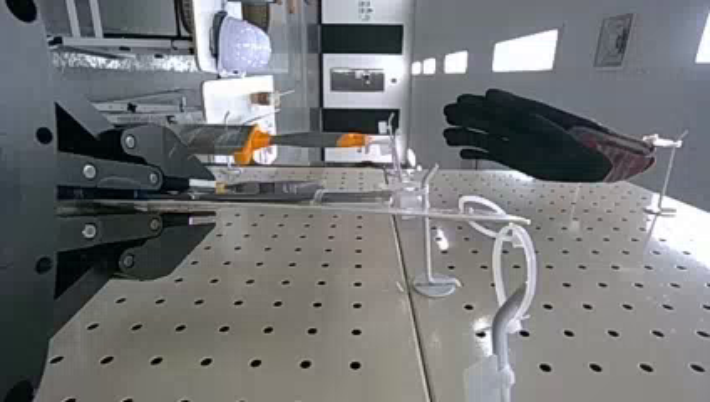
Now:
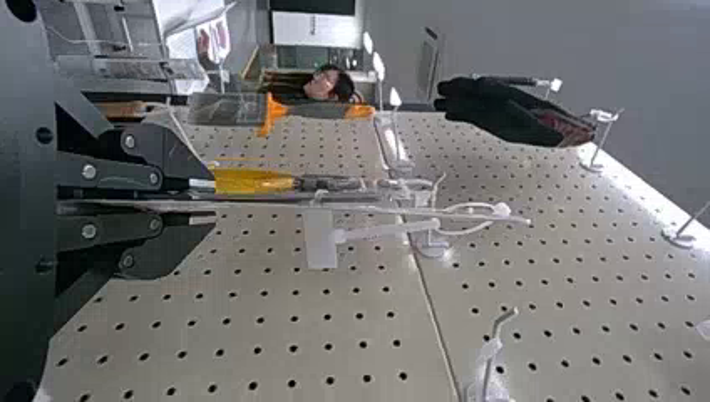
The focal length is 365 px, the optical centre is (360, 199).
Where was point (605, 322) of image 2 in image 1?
out of view
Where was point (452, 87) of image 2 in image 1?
[461, 109]
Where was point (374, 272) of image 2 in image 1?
[345, 310]
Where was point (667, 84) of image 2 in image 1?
out of view
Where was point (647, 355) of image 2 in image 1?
out of view
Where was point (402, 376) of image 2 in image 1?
out of view
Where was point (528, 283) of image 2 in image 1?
[585, 335]
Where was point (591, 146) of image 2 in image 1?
[656, 194]
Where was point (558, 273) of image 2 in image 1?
[635, 324]
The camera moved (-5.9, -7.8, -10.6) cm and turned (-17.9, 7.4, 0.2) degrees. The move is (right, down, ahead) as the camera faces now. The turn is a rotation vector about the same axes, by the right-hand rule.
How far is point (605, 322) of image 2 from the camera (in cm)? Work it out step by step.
Same point in image 1: out of view, so can't triangulate
Estimated depth ≈ 34.0 cm
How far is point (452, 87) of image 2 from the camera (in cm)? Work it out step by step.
Same point in image 1: (461, 109)
Lens distortion: small
With the camera's turn undone = (461, 109) rotated by (17.9, -7.4, -0.2) degrees = (421, -22)
Parallax in y = -22 - 87 = -109 px
Pixels from centre = -22 - 199 = -221 px
Depth = (focal length · move down - pixels from centre · move ahead) / parallax = (365 · (-7.8) - (-221) · (-10.6)) / (-109) = (-2847 - 2342.6) / (-109) = -5189.6 / (-109) = 47.6 cm
